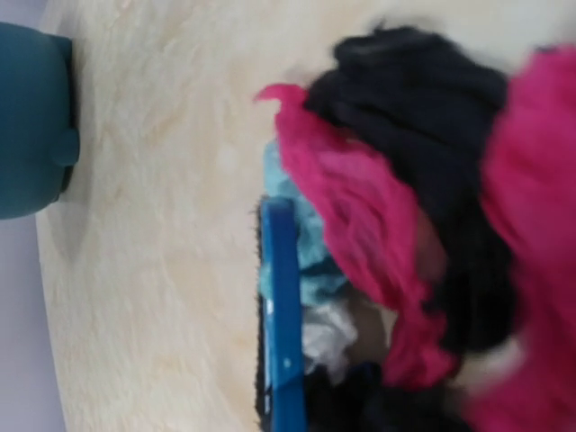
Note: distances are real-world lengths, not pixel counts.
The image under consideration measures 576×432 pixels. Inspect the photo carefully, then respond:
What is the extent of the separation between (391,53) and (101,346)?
1.239ft

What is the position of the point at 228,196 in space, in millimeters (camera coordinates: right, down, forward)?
(-25, -9, 210)

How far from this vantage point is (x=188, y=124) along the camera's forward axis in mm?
237

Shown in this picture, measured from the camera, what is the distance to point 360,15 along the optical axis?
0.464 feet

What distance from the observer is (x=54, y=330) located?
1.948 ft

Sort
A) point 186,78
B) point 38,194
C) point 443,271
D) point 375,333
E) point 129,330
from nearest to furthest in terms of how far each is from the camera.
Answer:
point 443,271 < point 375,333 < point 186,78 < point 129,330 < point 38,194

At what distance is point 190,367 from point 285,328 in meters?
0.16

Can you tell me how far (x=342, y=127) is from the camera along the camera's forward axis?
0.458 ft

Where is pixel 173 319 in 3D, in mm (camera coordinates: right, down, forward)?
(-65, 61, 265)

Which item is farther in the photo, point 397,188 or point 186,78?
point 186,78

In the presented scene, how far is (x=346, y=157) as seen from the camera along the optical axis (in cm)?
13.0

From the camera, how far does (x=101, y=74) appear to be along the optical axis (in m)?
0.36

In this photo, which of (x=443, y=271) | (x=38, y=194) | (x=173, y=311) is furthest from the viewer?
(x=38, y=194)

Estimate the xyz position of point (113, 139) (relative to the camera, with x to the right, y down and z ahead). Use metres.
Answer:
(-0.129, -0.058, 0.335)

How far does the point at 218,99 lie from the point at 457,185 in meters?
0.14

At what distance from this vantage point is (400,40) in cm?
12.5

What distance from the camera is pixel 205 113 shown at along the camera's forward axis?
222 millimetres

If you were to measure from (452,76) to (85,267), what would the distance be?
1.317 feet

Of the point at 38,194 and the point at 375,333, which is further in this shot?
the point at 38,194

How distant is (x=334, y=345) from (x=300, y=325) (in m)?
0.03

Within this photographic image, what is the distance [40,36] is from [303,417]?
0.45m

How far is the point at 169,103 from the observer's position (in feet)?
0.84
